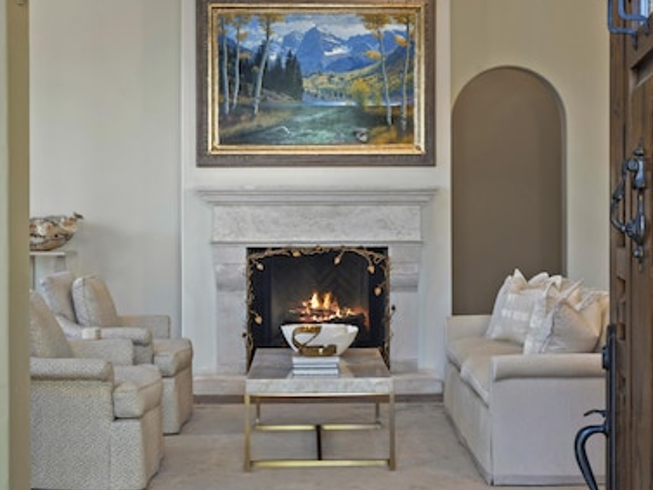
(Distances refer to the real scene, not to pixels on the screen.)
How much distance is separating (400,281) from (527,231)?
171 cm

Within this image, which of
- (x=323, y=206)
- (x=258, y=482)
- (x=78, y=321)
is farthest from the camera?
(x=323, y=206)

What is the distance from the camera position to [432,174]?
29.0ft

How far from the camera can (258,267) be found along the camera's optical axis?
29.6 ft

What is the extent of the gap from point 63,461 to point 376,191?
3.73 m

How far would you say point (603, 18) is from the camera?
372 inches

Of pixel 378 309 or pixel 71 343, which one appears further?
pixel 378 309

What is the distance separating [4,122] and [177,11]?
20.6ft

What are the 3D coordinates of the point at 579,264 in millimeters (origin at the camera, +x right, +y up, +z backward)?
(2003, -151, -9583)

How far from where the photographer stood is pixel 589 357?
222 inches

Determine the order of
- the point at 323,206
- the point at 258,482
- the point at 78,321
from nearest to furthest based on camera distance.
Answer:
1. the point at 258,482
2. the point at 78,321
3. the point at 323,206

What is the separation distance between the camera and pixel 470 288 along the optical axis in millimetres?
10189

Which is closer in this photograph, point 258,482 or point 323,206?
point 258,482

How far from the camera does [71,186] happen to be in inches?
370

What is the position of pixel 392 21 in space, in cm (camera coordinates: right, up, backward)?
(48, 164, -882)

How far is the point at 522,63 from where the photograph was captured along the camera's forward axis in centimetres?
950

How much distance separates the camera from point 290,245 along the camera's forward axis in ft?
29.0

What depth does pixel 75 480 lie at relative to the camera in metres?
5.65

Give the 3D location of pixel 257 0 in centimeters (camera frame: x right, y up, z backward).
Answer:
(-51, 179, -881)

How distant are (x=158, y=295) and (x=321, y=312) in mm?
1346

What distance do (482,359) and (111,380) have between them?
6.53 ft

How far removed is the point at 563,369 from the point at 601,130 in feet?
14.4

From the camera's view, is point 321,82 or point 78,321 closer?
point 78,321
